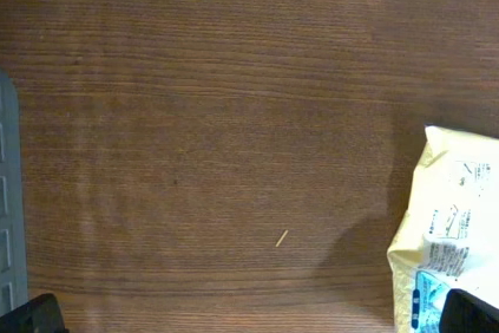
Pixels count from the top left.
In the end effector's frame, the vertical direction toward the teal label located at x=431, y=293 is down.
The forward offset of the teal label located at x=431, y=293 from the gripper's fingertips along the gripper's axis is 14.1 centimetres.
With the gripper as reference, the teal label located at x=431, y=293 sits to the right.
